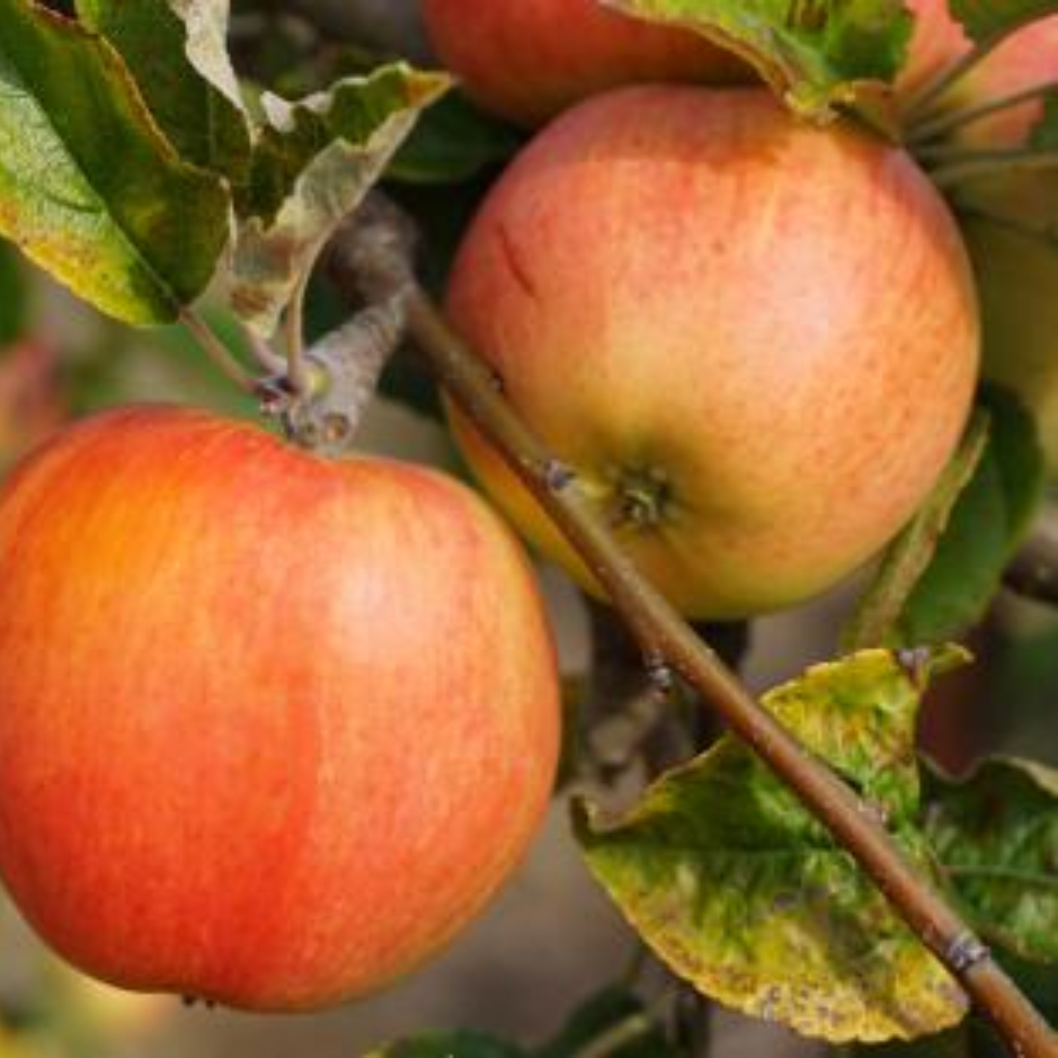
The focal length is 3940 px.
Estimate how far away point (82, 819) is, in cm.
48.3
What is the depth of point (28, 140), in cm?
49.1
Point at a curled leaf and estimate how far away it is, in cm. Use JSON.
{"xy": [785, 867], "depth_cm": 50.0}
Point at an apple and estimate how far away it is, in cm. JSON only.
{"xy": [245, 711], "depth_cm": 47.6}
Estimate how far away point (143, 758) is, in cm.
47.8
